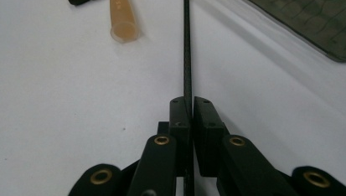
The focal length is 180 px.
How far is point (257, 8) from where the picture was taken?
0.483 feet

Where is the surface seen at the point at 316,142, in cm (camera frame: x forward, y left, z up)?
(10.7, -8.4, -2.6)

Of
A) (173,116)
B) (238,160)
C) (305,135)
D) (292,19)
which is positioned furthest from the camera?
(292,19)

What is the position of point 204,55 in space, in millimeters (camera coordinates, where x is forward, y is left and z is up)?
(135, -23, 31)

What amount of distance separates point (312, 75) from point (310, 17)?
0.04 metres

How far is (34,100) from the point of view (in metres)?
0.13

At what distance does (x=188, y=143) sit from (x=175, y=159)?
0.01m

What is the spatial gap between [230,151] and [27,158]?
12.8 cm

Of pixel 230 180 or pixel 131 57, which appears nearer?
pixel 230 180

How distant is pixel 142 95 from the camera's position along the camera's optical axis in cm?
12.7

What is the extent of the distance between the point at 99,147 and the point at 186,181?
2.46 inches

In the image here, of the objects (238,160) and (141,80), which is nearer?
(238,160)

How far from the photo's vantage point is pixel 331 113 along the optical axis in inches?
4.42

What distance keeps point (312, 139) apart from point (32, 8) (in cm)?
25.0

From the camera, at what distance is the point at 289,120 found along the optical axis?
0.11 m

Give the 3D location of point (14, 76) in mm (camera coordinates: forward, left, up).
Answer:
(141, 126, 17)

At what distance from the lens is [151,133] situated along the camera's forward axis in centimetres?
11.6

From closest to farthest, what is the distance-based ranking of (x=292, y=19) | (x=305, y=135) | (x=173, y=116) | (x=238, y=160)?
(x=238, y=160) < (x=173, y=116) < (x=305, y=135) < (x=292, y=19)

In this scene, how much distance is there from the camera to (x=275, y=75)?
125mm

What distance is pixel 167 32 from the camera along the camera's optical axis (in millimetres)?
147

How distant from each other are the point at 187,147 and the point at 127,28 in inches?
4.06

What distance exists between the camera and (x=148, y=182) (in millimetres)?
50

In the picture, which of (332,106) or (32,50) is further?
(32,50)
